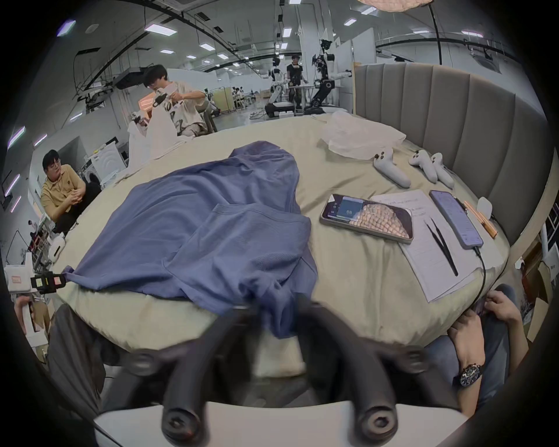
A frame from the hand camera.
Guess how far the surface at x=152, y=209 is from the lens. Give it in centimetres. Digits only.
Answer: 35.4
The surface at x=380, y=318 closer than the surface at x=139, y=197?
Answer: Yes
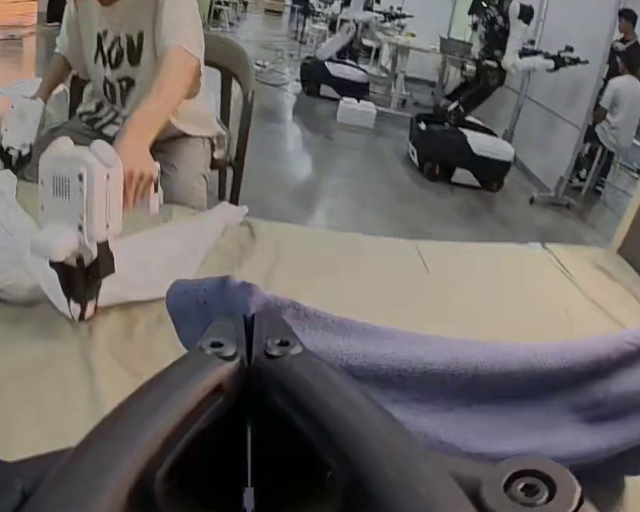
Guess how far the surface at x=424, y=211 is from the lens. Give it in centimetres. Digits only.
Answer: 223.1
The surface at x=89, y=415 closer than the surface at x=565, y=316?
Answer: Yes
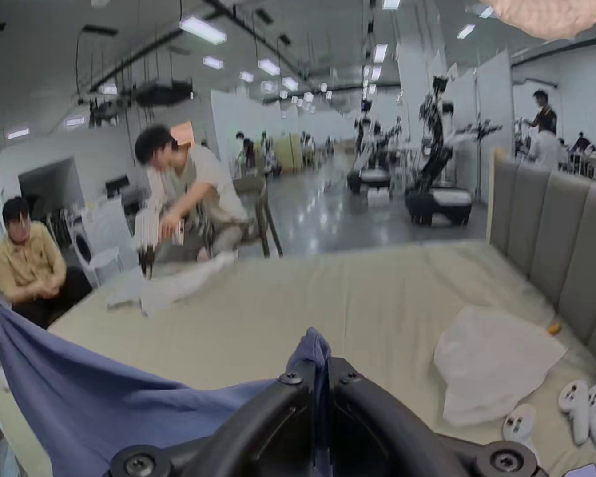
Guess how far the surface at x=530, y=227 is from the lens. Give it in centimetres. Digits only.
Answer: 54.7
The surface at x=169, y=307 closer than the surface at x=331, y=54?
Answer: Yes
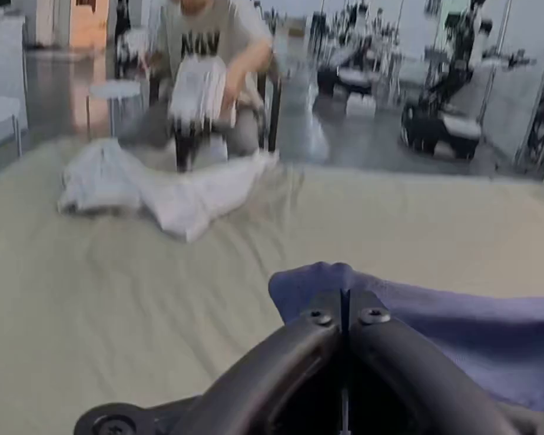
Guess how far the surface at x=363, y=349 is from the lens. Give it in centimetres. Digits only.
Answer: 8.3
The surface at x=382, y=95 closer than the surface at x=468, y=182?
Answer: No
